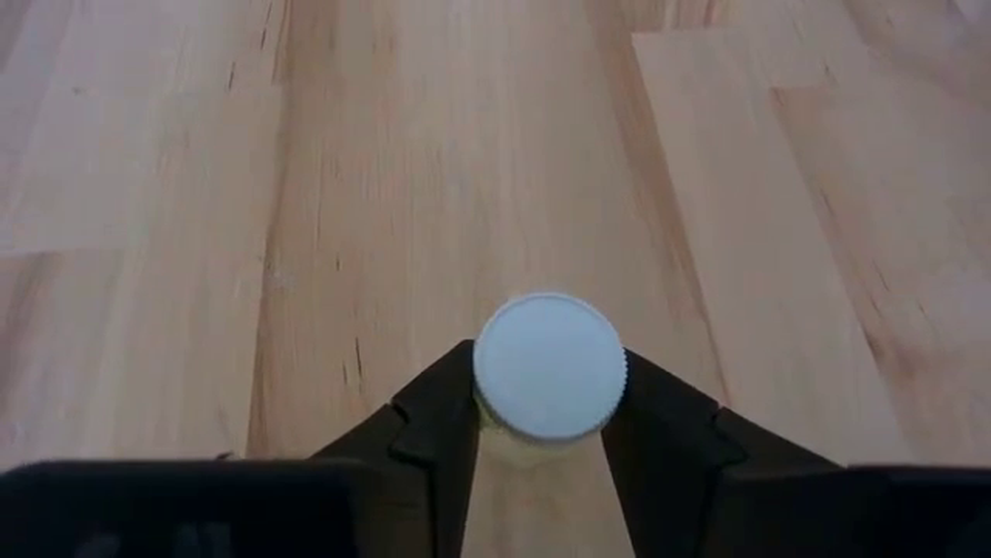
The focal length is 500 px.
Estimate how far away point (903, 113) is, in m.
0.187
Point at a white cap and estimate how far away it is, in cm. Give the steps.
Location: (550, 368)
Edges: (473, 368), (626, 368)
Size in pixels = 626 - 473 = 153 px
Physical size ≈ 2.6 cm
Distance = focal length × physical size / size in pixels = 500 × 2.6 / 153 = 8.5 cm
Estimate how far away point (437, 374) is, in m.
0.088
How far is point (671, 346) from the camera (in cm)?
15.1
